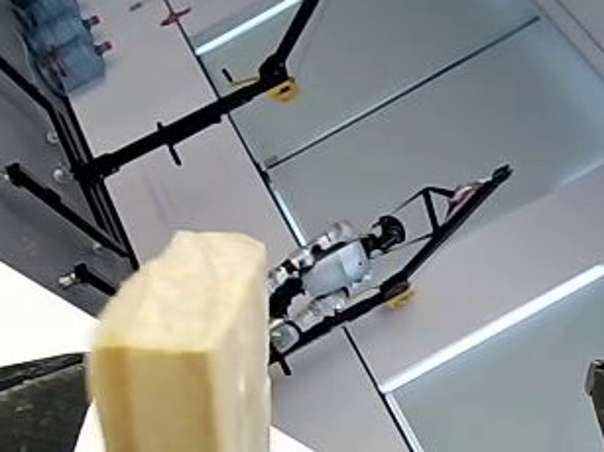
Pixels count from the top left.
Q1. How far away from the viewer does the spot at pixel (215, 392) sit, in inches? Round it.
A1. The depth is 3 inches.

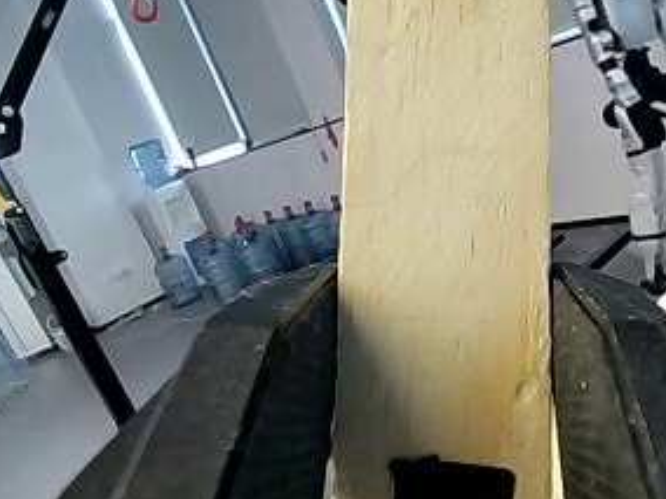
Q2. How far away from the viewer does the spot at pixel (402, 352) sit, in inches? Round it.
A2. The depth is 4 inches.

